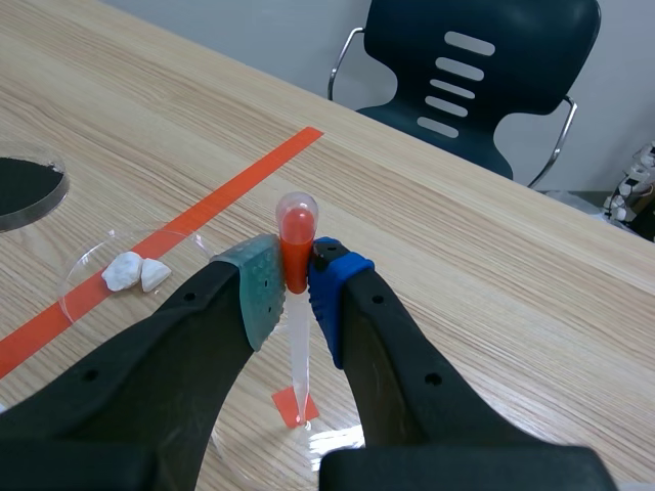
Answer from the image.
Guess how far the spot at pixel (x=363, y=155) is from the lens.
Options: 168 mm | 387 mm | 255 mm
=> 387 mm
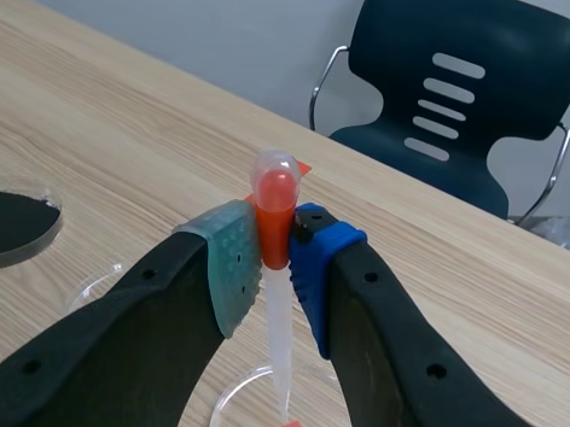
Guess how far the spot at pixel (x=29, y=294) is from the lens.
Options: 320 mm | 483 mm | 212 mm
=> 320 mm
